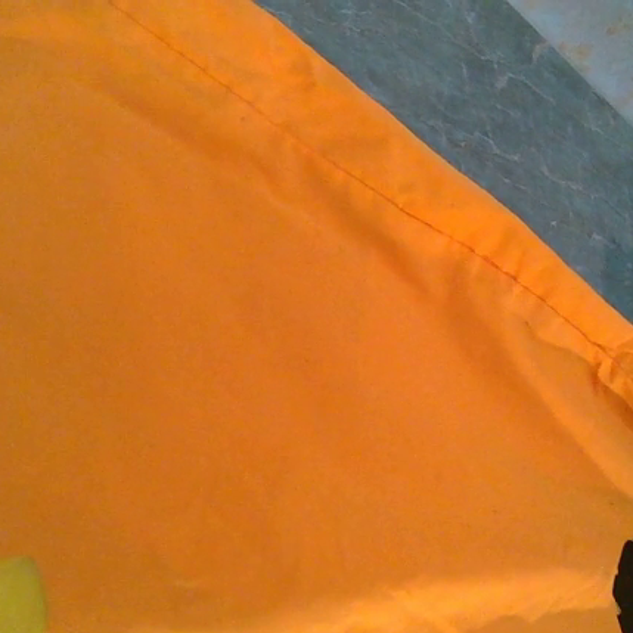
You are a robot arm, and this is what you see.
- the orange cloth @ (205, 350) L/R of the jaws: Left.
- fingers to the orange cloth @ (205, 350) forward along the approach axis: 0.140 m.
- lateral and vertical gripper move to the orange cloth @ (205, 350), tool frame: Left: 0.049 m / down: 0.027 m.
